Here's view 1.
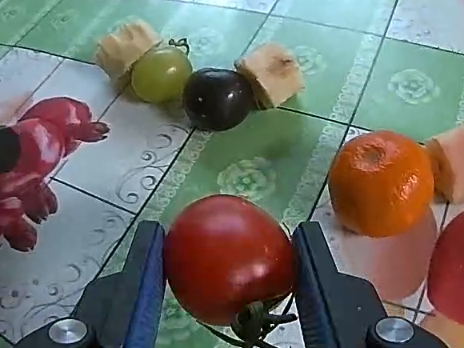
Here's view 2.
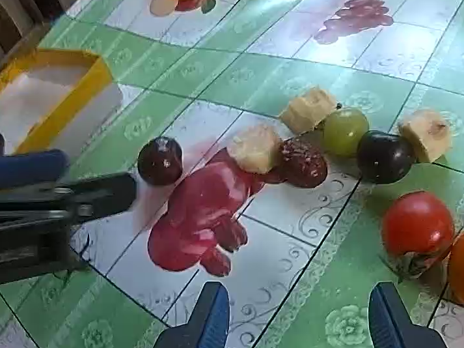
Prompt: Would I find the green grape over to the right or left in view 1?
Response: left

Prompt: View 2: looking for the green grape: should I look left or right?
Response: right

